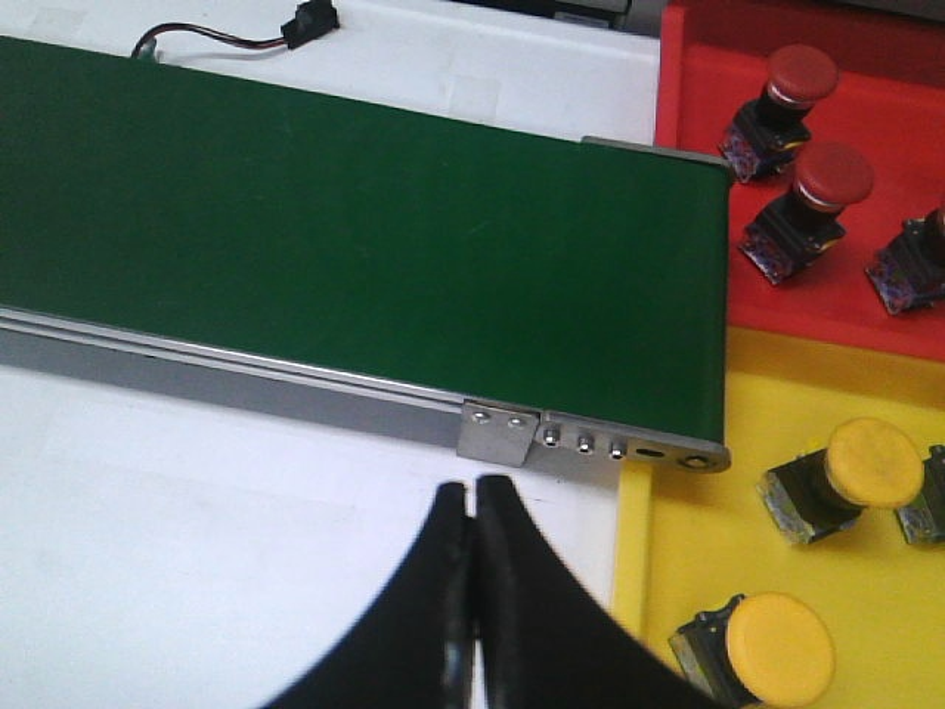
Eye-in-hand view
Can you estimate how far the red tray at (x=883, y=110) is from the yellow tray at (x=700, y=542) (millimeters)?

approx. 329 millimeters

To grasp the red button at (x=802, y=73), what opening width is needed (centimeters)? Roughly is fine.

approx. 4 centimeters

